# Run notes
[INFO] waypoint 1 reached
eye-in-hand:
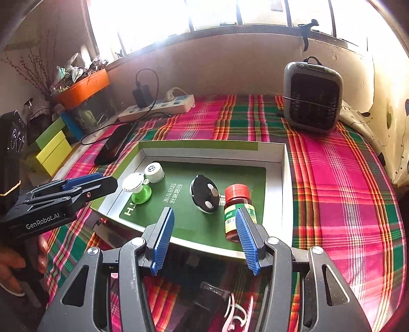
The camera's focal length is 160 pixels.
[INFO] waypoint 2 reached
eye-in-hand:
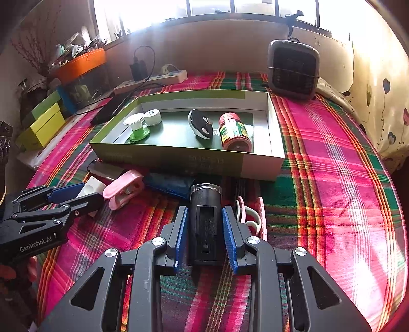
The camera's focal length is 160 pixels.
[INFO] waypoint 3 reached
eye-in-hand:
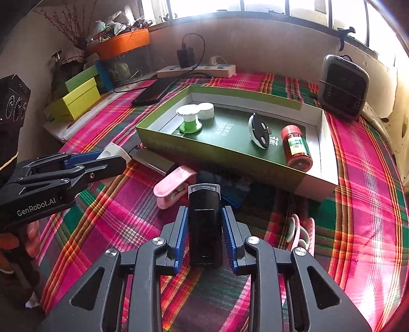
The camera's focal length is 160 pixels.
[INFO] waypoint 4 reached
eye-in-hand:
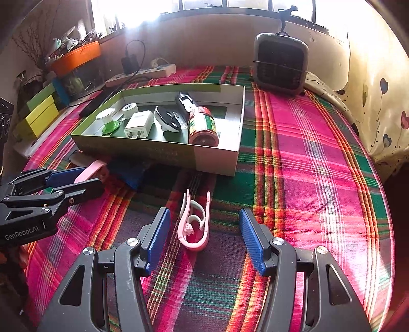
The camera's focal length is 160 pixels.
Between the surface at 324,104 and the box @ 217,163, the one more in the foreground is the box @ 217,163.
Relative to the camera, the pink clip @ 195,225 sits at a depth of 12.1 centimeters.
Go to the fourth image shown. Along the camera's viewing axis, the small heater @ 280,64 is 23.4 centimeters out.
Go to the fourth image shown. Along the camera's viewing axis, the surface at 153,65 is 40.2 centimeters out.
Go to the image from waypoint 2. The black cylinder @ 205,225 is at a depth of 10.8 centimeters.
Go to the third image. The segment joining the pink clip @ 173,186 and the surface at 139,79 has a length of 57.8 centimeters.
